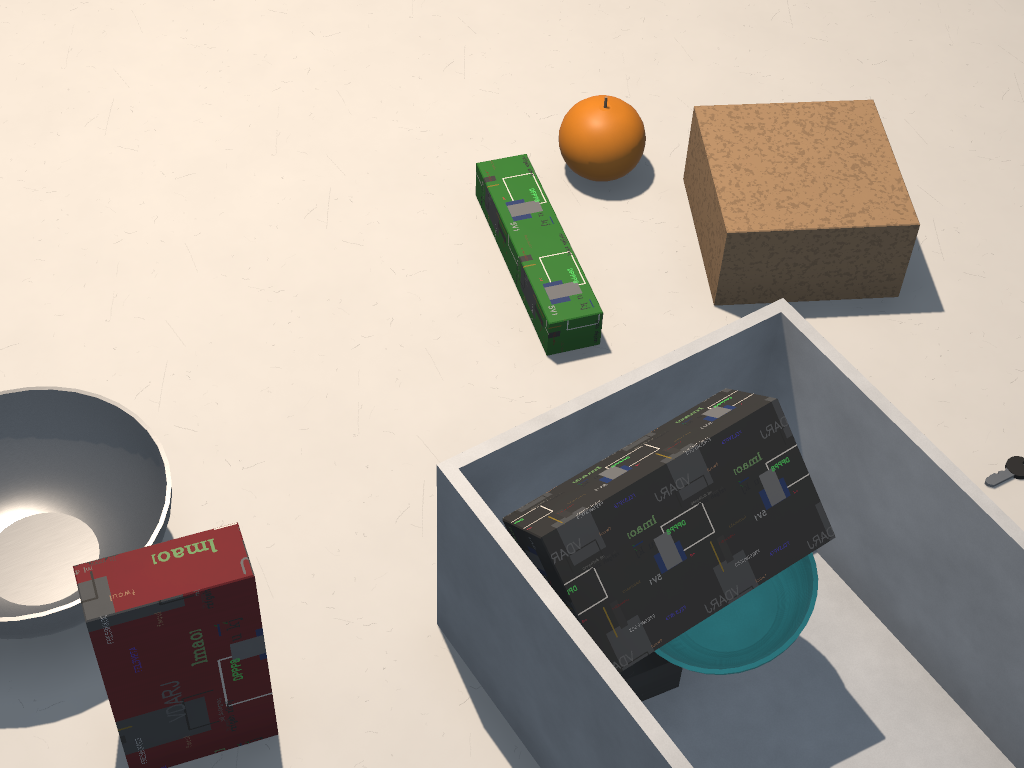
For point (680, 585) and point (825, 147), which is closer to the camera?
point (680, 585)

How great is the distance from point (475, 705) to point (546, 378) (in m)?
0.283

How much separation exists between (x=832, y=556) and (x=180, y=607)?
17.90 inches

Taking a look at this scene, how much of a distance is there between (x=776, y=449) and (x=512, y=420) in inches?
11.45

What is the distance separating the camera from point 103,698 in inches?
40.76

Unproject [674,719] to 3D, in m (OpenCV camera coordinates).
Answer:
(0.103, 0.212, 1.036)

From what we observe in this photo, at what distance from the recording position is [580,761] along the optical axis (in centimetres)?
94.5

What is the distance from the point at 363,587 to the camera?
3.599 ft

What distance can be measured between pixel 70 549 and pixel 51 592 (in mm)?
35

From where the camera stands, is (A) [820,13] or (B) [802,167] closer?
(B) [802,167]

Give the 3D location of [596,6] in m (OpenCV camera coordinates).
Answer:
(0.079, -0.353, 1.532)

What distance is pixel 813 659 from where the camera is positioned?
1.068 meters

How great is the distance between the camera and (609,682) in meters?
0.860

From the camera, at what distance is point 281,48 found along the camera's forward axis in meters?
1.475

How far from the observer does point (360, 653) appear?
1063mm

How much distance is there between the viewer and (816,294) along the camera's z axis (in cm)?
128.1

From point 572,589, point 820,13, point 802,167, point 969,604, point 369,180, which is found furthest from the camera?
point 820,13
